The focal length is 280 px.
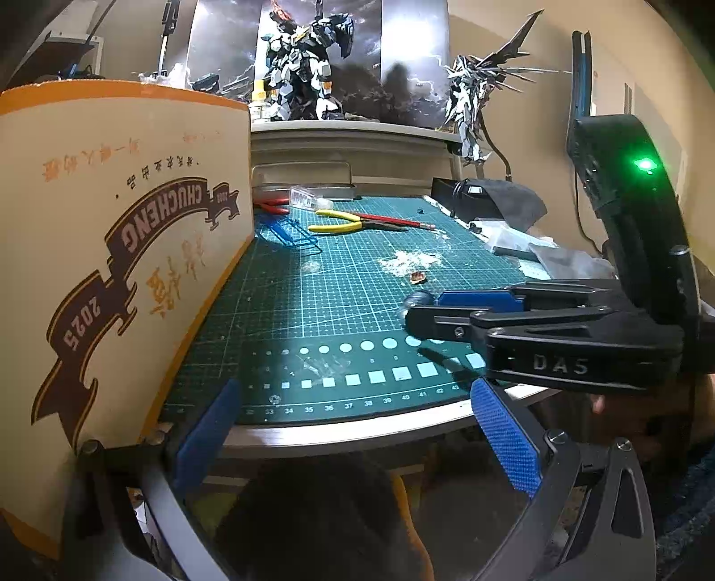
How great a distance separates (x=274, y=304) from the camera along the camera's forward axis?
0.19 metres

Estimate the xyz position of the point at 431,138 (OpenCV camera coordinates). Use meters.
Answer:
(0.146, -0.313, 0.456)

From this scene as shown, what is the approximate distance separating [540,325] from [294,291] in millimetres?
171

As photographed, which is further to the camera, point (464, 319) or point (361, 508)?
point (361, 508)

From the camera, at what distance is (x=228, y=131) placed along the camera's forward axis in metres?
0.18

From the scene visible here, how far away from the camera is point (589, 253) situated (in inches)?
34.23

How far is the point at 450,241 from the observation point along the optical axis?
1.063 feet

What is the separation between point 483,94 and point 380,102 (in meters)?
0.25

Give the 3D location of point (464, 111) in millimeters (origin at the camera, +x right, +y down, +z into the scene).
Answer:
(191, -332, 378)

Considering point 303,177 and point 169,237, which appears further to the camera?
point 303,177

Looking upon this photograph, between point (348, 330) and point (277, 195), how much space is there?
341 mm

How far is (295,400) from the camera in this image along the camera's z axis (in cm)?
12.9

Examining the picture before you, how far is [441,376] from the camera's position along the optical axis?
147 millimetres

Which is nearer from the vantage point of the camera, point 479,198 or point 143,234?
point 143,234

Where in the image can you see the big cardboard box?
[111,250]

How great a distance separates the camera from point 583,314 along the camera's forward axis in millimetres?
84

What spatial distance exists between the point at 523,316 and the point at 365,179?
1.635 ft

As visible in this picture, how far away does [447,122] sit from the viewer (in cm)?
44.4
